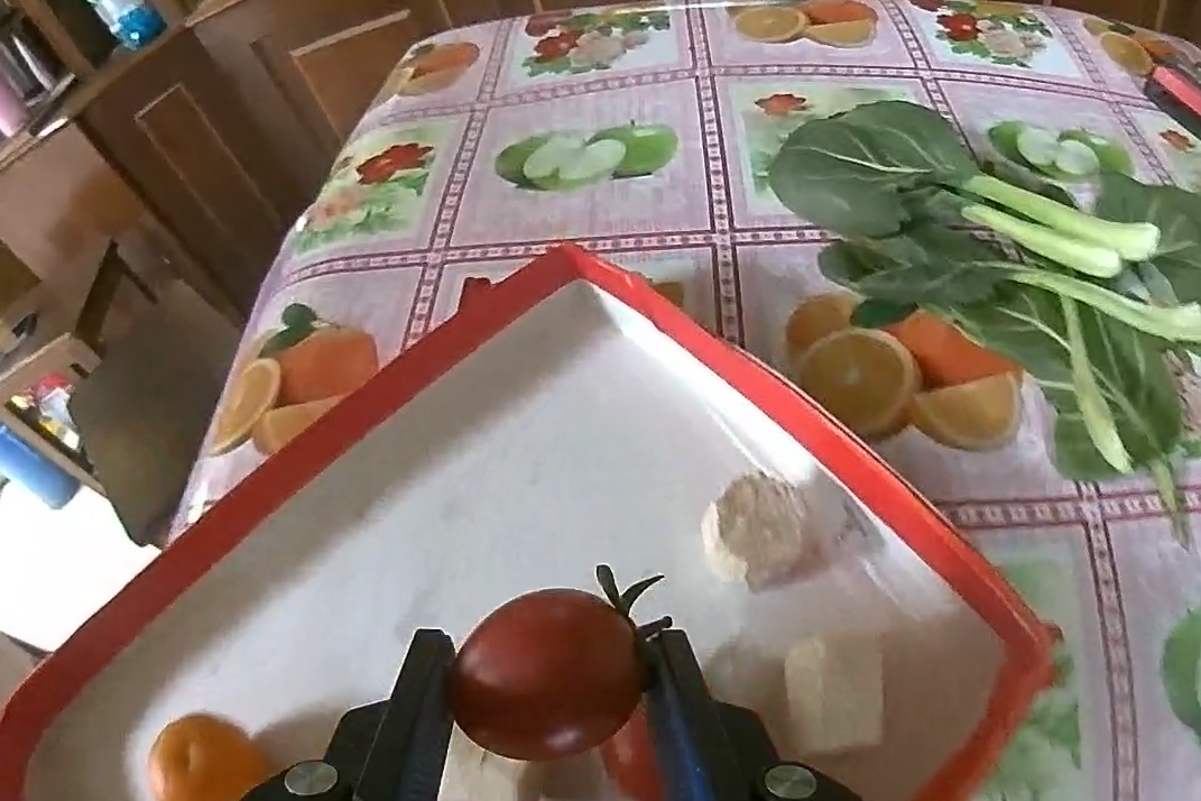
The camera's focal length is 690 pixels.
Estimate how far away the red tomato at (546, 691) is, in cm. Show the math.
Actual size ≈ 2.7 cm
Edge pixels: (530, 594), (557, 758)
Size in the image = √((557 − 530)² + (758 − 594)²) = 166 px
Distance = focal length × actual size ÷ size in the image = 690 × 2.7 ÷ 166 = 11.2 cm
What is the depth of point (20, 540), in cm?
141.0
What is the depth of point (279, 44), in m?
0.925
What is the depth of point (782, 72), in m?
0.292
